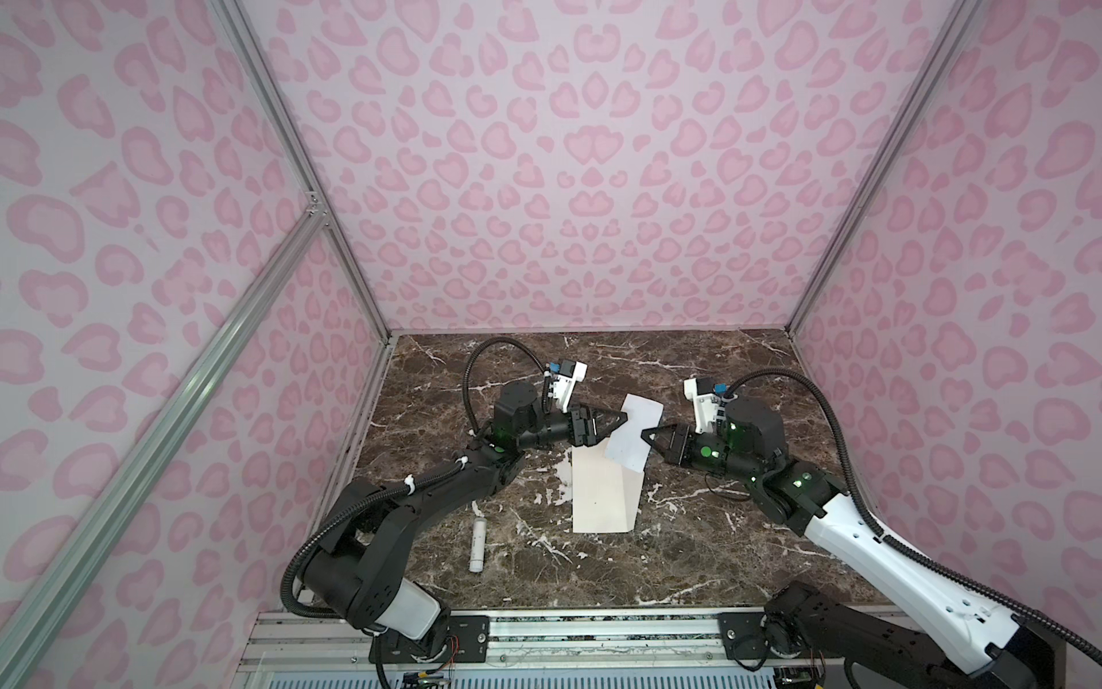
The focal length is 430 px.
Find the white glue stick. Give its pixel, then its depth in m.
(480, 531), 0.856 m
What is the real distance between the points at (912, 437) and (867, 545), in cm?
53.1
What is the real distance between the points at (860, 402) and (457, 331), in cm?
105.9
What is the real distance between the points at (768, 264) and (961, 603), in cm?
85.9
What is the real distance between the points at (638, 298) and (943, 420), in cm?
70.2
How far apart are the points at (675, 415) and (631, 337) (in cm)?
27.8
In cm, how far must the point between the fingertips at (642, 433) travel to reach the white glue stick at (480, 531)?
38.9
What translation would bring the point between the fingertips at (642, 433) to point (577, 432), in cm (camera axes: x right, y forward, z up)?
-11.3, -3.4, 0.7
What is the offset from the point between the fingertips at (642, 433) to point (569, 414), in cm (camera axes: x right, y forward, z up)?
-12.6, -2.4, 3.6
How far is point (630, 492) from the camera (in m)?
0.909
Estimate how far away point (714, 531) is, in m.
0.869
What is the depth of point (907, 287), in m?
0.879
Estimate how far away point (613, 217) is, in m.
1.014
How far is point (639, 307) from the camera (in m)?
1.213
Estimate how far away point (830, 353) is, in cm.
112.3
